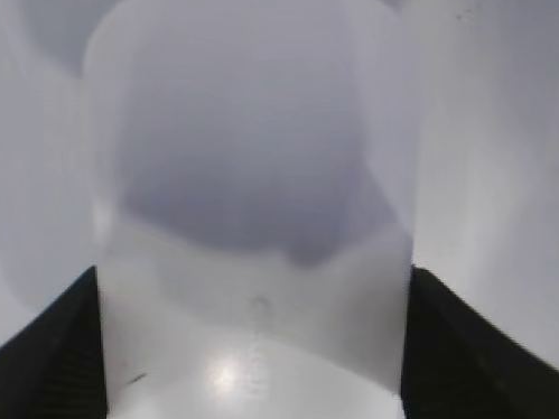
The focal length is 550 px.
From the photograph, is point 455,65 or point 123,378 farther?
point 455,65

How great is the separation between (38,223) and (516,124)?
0.160 metres

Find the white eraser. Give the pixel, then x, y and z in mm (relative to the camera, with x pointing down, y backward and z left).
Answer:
(250, 160), at (-9, -98, 5)

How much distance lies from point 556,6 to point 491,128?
42 mm

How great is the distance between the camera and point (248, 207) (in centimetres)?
10.0

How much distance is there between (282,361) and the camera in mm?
110

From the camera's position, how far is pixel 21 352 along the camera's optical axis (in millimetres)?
83

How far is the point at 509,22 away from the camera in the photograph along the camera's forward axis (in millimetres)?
174

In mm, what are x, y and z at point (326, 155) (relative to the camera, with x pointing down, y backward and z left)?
(-10, -99, -8)

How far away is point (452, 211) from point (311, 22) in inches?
4.88

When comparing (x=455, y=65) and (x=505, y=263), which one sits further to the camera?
(x=505, y=263)

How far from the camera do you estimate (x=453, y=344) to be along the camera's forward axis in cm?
9.0

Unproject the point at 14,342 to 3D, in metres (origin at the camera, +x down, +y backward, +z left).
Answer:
(0.021, -0.086, 0.041)

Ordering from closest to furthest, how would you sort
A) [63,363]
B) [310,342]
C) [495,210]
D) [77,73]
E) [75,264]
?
[63,363]
[310,342]
[77,73]
[75,264]
[495,210]

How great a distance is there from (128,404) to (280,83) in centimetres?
7.0

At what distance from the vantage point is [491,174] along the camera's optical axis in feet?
0.643

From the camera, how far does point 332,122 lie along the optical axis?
0.319 feet

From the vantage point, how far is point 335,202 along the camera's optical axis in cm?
10.1
